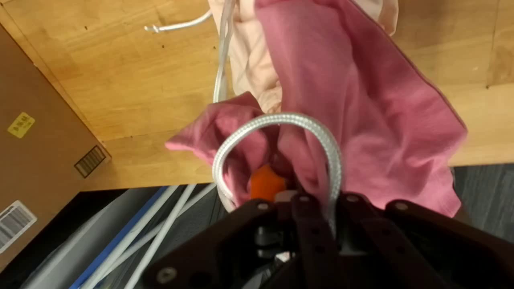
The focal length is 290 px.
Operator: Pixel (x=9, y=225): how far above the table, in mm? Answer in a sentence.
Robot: Its height is 249 mm.
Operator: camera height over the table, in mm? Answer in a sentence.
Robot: It's 451 mm up.
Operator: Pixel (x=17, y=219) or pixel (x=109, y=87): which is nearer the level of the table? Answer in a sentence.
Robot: It's pixel (x=109, y=87).
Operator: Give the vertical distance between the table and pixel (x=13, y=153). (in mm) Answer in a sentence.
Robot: It's 157 mm up.
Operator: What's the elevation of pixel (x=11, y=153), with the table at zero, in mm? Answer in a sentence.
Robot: It's 159 mm up.
